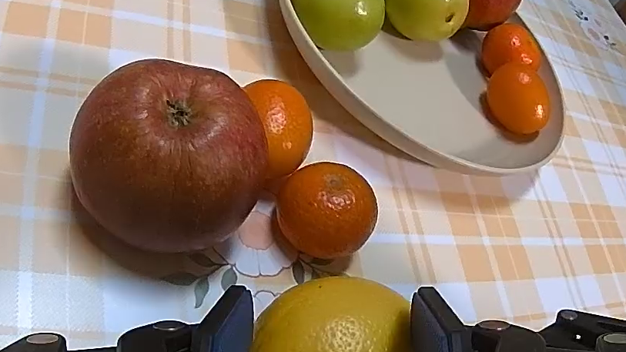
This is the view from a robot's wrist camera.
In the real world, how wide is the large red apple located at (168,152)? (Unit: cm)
Around 6.3 centimetres.

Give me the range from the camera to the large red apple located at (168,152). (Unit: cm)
Around 16.0 centimetres.

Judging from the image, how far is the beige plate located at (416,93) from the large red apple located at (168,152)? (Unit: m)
Around 0.177 metres.

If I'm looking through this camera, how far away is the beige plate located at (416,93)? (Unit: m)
Around 0.307 metres.

